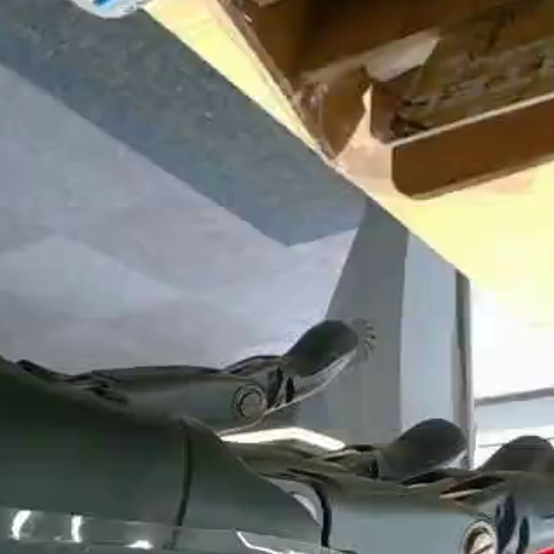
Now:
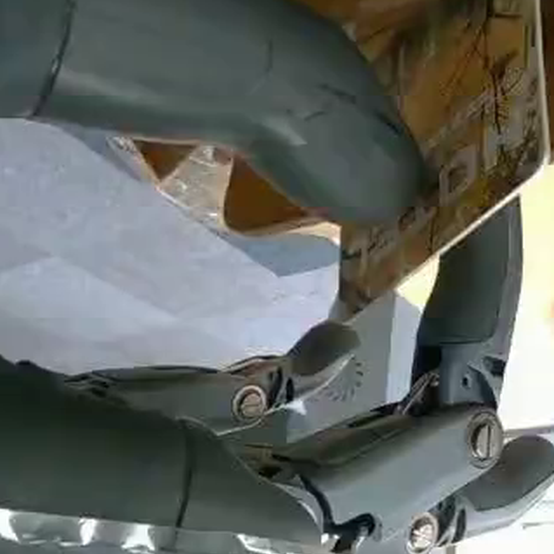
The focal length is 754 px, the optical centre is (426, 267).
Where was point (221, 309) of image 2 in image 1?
[227, 282]
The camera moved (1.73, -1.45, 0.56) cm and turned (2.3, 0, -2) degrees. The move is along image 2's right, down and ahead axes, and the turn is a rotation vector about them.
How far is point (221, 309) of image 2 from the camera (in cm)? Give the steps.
Match in image 1: (227, 282)
Lens distortion: small
Without the rotation = (227, 282) rotated by (-2.3, 0, 2) degrees = (226, 305)
Shift in x = 226 - 221 = 5 px, too small to triangulate
Depth: about 256.3 cm
